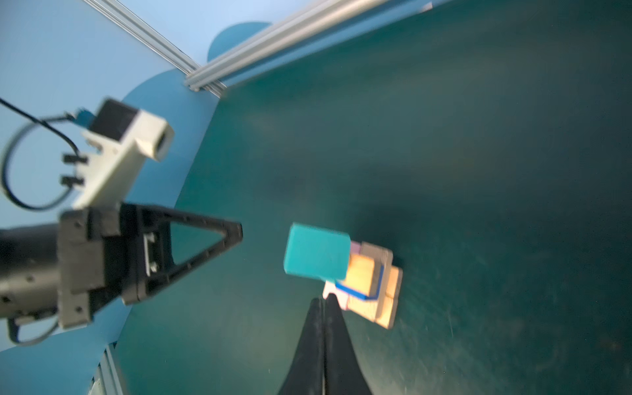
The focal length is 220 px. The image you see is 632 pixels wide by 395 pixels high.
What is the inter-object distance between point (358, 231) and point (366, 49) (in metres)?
0.285

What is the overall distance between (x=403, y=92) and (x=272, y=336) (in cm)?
34.6

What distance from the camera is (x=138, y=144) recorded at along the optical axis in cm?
18.2

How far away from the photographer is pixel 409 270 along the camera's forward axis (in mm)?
221

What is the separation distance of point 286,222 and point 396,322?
7.60 inches

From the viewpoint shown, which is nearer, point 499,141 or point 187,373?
point 499,141

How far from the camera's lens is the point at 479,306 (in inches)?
7.15

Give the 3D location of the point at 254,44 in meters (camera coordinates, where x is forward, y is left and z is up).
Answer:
(0.437, 0.125, 0.252)

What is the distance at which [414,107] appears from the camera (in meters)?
0.280

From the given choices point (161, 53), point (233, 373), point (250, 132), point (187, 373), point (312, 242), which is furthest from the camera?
point (161, 53)

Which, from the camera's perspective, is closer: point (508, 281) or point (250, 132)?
point (508, 281)

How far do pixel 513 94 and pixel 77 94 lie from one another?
0.793 meters

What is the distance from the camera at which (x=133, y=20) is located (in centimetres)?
54.1

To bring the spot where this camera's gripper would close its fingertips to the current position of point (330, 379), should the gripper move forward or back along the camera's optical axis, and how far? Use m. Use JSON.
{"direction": "back", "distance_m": 0.037}

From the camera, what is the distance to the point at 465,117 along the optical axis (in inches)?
9.42

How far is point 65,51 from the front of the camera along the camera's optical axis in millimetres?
480

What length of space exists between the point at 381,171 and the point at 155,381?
52.2cm

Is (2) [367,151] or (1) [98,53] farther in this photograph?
(1) [98,53]

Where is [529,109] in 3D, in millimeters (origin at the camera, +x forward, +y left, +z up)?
(207, -198, 63)

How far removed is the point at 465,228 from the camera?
0.672ft

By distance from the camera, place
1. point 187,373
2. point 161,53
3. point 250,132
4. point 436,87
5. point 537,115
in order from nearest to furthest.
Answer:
point 537,115, point 436,87, point 187,373, point 250,132, point 161,53

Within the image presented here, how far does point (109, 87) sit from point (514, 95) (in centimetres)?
77.9

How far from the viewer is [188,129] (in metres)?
0.658

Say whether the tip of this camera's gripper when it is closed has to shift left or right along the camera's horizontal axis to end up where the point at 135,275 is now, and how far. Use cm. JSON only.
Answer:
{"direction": "left", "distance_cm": 13.1}

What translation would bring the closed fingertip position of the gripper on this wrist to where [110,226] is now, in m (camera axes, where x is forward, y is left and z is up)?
(0.047, 0.131, 0.024)

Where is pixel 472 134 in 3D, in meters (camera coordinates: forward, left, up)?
(0.230, -0.160, 0.045)

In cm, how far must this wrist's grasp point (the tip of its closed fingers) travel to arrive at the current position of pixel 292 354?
22.1
